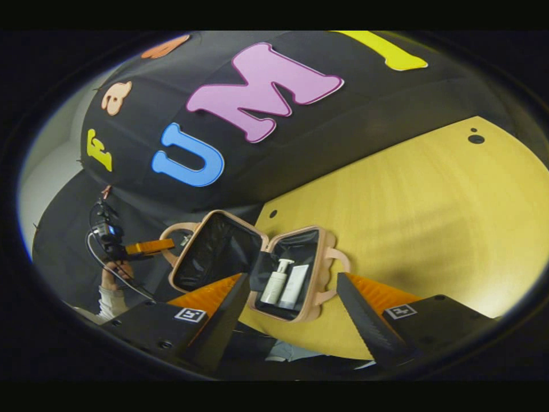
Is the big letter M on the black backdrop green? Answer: No, it's pink or light purple.
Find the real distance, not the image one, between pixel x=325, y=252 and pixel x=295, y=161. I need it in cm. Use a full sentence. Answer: Measured point to point, pixel x=325, y=252 and pixel x=295, y=161 are 37.5 centimetres apart.
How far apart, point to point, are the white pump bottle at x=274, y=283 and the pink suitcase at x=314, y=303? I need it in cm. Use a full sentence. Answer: Measured point to point, the white pump bottle at x=274, y=283 and the pink suitcase at x=314, y=303 are 16.3 centimetres apart.
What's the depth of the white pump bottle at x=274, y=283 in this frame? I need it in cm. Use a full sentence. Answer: The distance between the lens and the white pump bottle at x=274, y=283 is 45.3 centimetres.
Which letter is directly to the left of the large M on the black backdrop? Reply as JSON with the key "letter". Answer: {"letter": "U"}
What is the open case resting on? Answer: The open case is resting on the wooden table.
